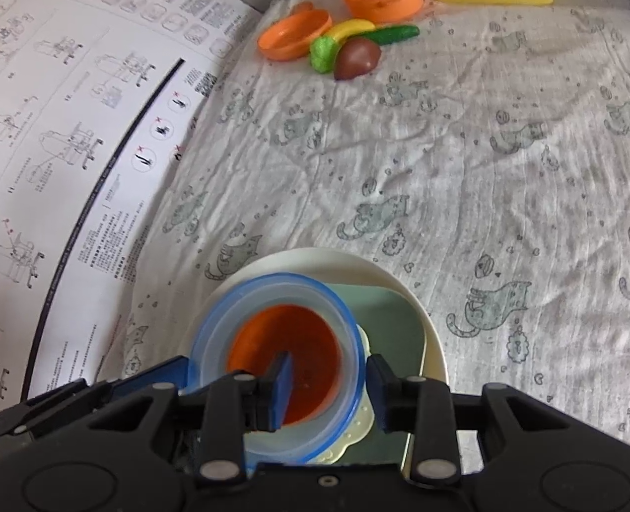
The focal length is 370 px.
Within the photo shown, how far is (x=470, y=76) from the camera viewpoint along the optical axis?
0.895 ft

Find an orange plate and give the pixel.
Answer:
(295, 34)

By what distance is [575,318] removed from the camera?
0.172 m

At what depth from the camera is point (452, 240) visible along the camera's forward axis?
8.82 inches

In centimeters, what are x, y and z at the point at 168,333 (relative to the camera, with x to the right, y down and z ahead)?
(-12.6, 6.5, 29.4)

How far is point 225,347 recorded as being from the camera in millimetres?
181

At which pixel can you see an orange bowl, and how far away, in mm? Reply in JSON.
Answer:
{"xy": [292, 336], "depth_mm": 171}

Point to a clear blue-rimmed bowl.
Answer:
[224,307]

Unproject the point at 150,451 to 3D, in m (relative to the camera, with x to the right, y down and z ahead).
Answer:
(-0.031, 0.036, 0.057)

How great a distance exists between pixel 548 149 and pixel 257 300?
0.223 meters

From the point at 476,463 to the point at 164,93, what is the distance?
0.519 m

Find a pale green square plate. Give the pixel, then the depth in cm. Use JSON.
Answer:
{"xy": [387, 312], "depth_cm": 20.8}

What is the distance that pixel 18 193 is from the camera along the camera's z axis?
1.081ft

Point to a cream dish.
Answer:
(362, 421)

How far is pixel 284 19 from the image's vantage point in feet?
1.332

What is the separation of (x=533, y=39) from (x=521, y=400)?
1.133 ft

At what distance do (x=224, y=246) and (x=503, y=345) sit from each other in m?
0.223

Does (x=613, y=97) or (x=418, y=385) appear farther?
(x=613, y=97)

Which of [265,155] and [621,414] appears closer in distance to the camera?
[621,414]

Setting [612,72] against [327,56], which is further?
[327,56]

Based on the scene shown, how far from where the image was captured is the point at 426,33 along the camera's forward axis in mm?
318

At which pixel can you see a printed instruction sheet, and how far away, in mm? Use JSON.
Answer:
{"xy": [39, 143], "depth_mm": 348}

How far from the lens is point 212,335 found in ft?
0.604
